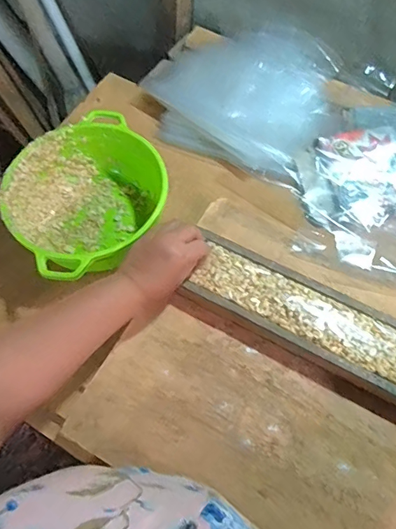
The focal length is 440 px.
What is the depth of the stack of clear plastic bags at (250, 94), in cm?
74.5
